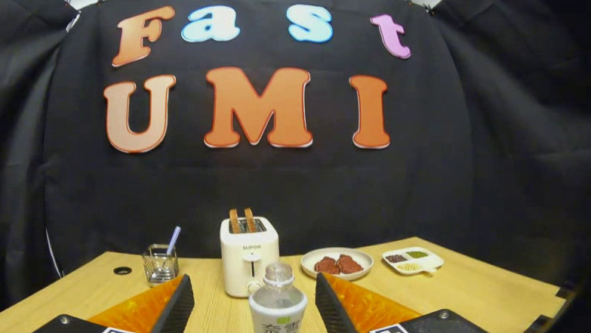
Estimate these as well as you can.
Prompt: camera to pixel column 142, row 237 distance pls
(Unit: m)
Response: Roughly 0.67 metres

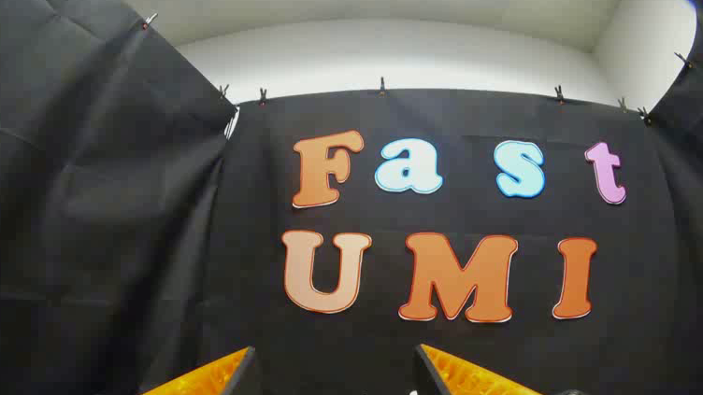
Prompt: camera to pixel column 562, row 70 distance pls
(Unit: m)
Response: Roughly 1.55 metres

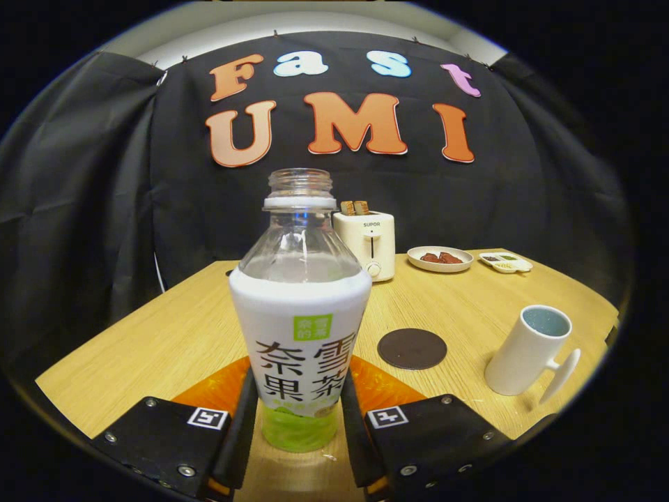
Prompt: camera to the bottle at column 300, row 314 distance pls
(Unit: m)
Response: Roughly 0.07 metres

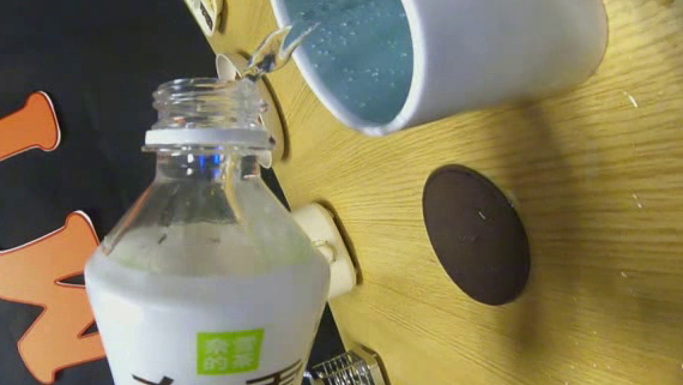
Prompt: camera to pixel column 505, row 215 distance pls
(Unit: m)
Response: Roughly 0.18 metres

